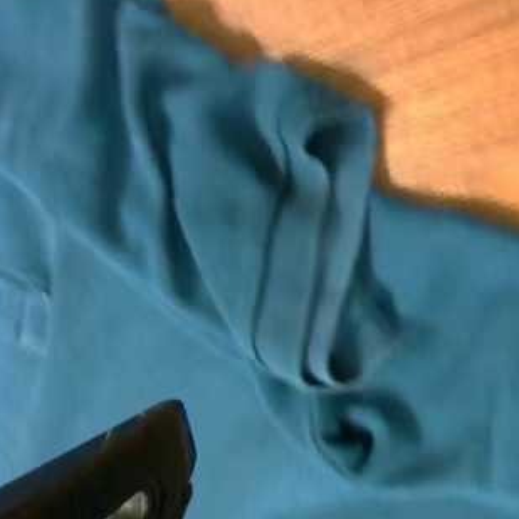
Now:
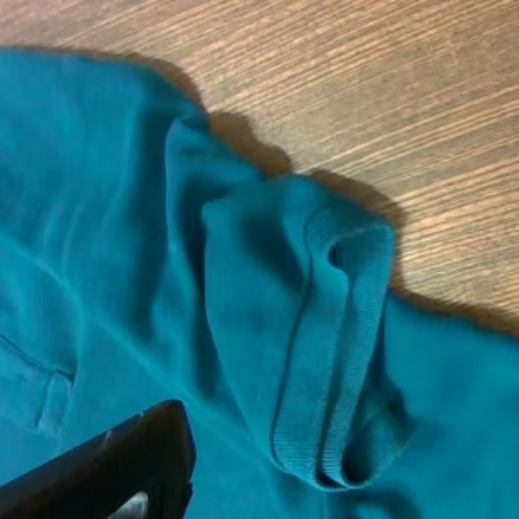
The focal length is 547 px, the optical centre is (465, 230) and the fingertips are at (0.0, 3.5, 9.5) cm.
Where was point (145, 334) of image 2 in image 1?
[114, 237]
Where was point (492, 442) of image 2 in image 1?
[486, 340]
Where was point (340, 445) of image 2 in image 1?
[326, 346]
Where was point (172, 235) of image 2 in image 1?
[134, 130]
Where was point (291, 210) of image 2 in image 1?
[263, 99]
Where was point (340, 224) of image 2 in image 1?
[315, 109]
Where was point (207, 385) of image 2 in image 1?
[185, 290]
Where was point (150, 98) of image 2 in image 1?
out of view
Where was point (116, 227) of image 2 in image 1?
[73, 123]
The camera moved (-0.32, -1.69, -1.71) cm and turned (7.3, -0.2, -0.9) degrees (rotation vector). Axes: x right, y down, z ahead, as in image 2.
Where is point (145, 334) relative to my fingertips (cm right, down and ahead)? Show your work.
In image 1: (114, 237)
Lens distortion: small
Corrected for the turn = (114, 237) rotated by (-7.3, 0.2, 0.9) degrees = (113, 302)
Disparity in x = 113 - 145 = -32 px
Pixels from centre = 113 - 465 = -352 px
Depth = (focal length * move right - pixels from centre * move ahead) / disparity = (547 * (-0.32) - (-352) * (-1.71)) / (-32) = (-175.04 - 601.92) / (-32) = -776.96 / (-32) = 24.3 cm
Right of the camera ≈ -14.4 cm
Down from the camera ≈ 4.7 cm
From the fingertips = (right, down, depth) - fingertips = (-14.4, 4.7, 24.3) - (0.0, 3.5, 9.5) = (-14.4, 1.2, 14.8) cm
Between the fingers? no
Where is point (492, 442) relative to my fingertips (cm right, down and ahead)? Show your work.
In image 1: (486, 340)
Lens distortion: small
Corrected for the turn = (486, 340) rotated by (-7.3, 0.2, 0.9) degrees = (486, 415)
Disparity in y = 415 - 442 = -27 px
Pixels from centre = 415 - 230 = 185 px
Depth = (focal length * move down - pixels from centre * move ahead) / disparity = (547 * (-1.69) - 185 * (-1.71)) / (-27) = (-924.43 - (-316.35)) / (-27) = -608.08 / (-27) = 22.5 cm
Right of the camera = (x - centre x) * depth / focal length = (492 - 465) * 22.5 / 547 = 1.1 cm
Down from the camera = (y - centre y) * depth / focal length = (442 - 230) * 22.5 / 547 = 8.7 cm
From the fingertips = (right, down, depth) - fingertips = (1.1, 8.7, 22.5) - (0.0, 3.5, 9.5) = (1.1, 5.2, 13.0) cm
Between the fingers? no
